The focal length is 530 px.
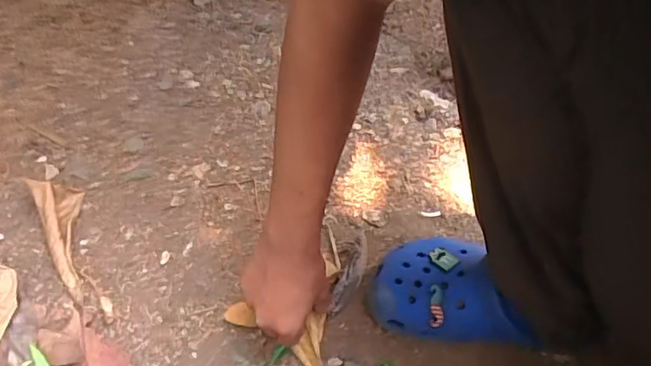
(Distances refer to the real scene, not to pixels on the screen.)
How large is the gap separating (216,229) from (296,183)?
0.819 ft

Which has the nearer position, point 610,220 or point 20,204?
point 610,220

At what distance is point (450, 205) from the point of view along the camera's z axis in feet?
2.124

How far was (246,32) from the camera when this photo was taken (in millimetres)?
870

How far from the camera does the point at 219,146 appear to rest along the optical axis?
717 millimetres

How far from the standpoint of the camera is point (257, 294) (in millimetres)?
461

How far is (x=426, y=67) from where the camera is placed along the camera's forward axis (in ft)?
2.679

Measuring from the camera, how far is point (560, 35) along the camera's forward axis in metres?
0.272

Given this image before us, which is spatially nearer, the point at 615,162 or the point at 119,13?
the point at 615,162

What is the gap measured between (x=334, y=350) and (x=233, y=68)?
45.4cm

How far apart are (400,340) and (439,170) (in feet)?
0.759

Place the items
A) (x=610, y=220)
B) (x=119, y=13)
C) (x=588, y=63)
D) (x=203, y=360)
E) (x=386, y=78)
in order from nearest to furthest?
(x=588, y=63)
(x=610, y=220)
(x=203, y=360)
(x=386, y=78)
(x=119, y=13)

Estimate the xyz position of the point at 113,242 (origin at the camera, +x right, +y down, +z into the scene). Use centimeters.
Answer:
(-25.1, 7.0, 63.3)

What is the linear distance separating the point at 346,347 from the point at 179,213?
0.260 meters

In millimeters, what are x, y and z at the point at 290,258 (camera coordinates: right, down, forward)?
(-29, 63, 444)

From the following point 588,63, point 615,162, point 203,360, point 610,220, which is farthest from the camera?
point 203,360

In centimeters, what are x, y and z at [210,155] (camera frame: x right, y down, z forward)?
(-15.2, -3.7, 70.8)

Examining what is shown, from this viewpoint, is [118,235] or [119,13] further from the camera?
[119,13]

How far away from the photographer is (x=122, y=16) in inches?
36.51

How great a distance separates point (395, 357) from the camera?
1.762ft

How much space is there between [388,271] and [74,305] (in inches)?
13.25

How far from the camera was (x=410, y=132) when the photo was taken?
28.39 inches

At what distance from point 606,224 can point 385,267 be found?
0.742 feet
